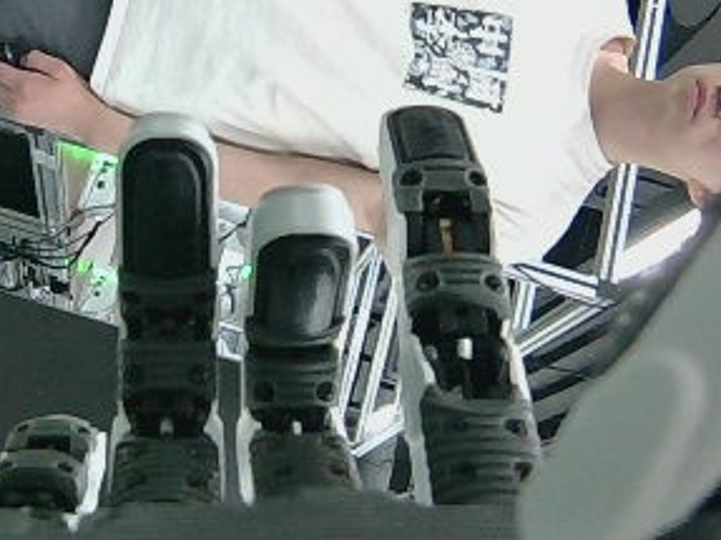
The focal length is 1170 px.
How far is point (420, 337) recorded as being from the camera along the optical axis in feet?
0.650

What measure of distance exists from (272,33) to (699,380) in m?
1.250

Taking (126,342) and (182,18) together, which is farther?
(182,18)

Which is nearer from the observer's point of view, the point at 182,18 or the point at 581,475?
the point at 581,475

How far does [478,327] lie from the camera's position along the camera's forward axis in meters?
0.198

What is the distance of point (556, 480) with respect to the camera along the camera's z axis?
92 mm

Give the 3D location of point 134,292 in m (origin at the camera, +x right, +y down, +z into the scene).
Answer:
(-0.040, 0.004, 0.205)

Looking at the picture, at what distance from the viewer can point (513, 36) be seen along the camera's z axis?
53.63 inches

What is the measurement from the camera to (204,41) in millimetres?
1291

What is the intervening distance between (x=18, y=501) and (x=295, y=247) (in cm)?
7.1

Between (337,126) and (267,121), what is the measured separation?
3.20 inches

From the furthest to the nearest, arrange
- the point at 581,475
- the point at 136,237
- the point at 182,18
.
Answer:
the point at 182,18, the point at 136,237, the point at 581,475

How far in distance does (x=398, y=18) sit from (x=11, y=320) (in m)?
0.801

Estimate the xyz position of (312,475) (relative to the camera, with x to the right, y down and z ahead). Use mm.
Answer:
(-9, 37, 210)

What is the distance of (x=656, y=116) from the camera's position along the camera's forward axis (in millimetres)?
1363

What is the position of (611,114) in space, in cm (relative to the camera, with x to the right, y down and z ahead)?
(28.8, -18.2, 139.6)

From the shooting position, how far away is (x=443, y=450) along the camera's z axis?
189 mm

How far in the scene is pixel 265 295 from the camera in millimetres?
224

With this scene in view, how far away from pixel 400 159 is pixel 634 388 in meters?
0.130

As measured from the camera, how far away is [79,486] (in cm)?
18.7

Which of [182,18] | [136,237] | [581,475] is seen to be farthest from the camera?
[182,18]

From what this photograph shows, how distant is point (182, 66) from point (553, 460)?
1246 millimetres
